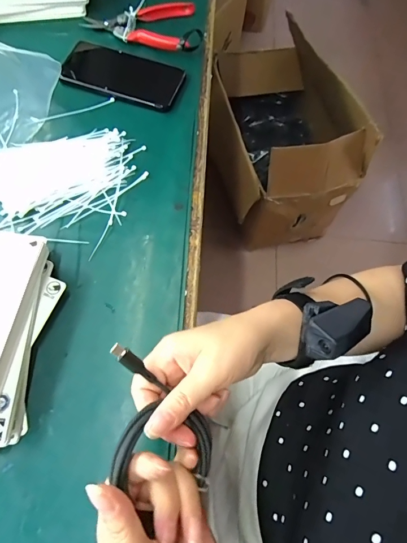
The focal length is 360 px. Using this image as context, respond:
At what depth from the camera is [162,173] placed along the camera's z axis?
0.426m

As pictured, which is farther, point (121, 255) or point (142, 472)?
point (121, 255)

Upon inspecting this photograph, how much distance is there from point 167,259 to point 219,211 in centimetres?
81.3

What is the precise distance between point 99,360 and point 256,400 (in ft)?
0.764

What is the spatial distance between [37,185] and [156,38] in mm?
267

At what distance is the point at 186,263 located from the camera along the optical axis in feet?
1.262

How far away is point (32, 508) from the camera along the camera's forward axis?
29.1 centimetres

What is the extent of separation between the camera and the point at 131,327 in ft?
1.156

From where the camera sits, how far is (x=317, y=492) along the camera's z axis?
28.0 cm

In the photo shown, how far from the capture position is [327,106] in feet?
3.623

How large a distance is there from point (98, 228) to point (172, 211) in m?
0.085

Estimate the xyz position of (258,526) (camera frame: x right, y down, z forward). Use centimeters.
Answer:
(5.8, 26.9, 37.6)

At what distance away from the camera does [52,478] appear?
30.0 cm

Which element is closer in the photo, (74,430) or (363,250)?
(74,430)

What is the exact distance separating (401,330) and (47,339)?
0.337m

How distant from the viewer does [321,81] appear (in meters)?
1.068

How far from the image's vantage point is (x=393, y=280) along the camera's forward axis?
359 mm

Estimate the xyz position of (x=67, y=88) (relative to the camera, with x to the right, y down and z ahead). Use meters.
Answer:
(-0.178, -0.240, 0.468)

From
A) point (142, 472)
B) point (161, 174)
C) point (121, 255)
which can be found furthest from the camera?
point (161, 174)

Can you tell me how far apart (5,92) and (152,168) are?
223mm

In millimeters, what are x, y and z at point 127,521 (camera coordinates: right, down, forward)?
(-42, 139, 199)

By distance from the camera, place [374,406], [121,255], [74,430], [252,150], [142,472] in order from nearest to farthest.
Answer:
[142,472]
[374,406]
[74,430]
[121,255]
[252,150]

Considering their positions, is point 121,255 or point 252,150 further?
point 252,150
